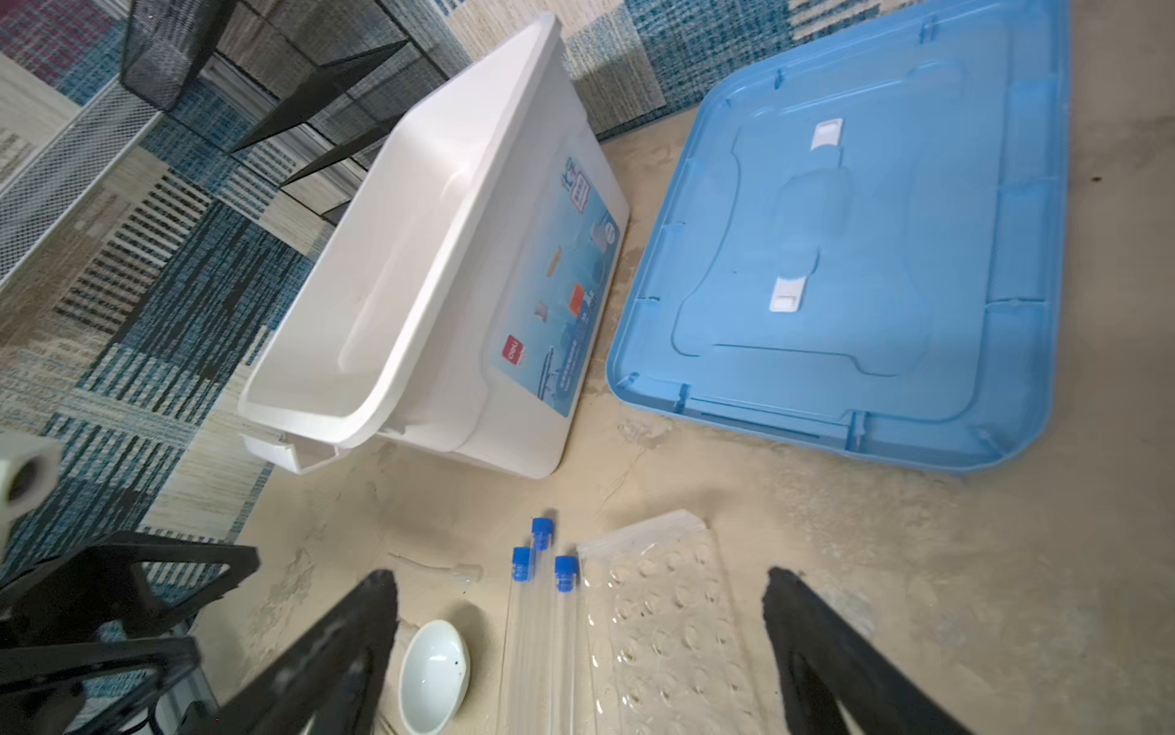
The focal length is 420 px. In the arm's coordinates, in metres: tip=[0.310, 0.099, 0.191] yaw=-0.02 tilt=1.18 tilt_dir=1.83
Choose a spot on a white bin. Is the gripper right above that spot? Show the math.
White bin: at (430, 345)
Where the gripper would land: (767, 643)
Offset right in the image ≈ -0.107 m
Offset up in the image ≈ 0.127 m
Image right, in the arm's axes = (cos(yaw), sin(yaw)) = (cos(-0.02), sin(-0.02)) = (1.000, -0.020)
Image up, in the arm's axes = (-sin(yaw), cos(yaw)) = (0.020, 1.000)
Move = offset right × image right + offset up × image up = -0.107 × (1.000, -0.020) + 0.127 × (0.020, 1.000) = (-0.104, 0.129) m
New position = tip + move = (0.310, 0.099) + (-0.104, 0.129) = (0.206, 0.228) m
Length of the move = √((-0.104)² + 0.129²) = 0.166 m
Lined up (within 0.02 m)? 0.166 ≥ 0.02, so no
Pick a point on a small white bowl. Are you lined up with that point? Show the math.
Small white bowl: at (434, 669)
Where the gripper would land: (767, 643)
Offset right in the image ≈ -0.247 m
Offset up in the image ≈ -0.006 m
Image right, in the arm's axes = (cos(yaw), sin(yaw)) = (cos(-0.02), sin(-0.02)) = (1.000, -0.020)
Image up, in the arm's axes = (-sin(yaw), cos(yaw)) = (0.020, 1.000)
Move = offset right × image right + offset up × image up = -0.247 × (1.000, -0.020) + (-0.006) × (0.020, 1.000) = (-0.247, -0.001) m
New position = tip + move = (0.310, 0.099) + (-0.247, -0.001) = (0.063, 0.098) m
Length of the move = √((-0.247)² + (-0.001)²) = 0.247 m
Lined up (within 0.02 m)? 0.247 ≥ 0.02, so no
